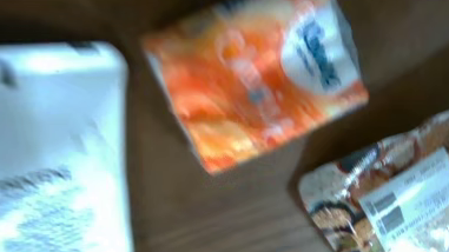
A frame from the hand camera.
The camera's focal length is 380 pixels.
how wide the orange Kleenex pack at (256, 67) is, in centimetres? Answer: 7.3
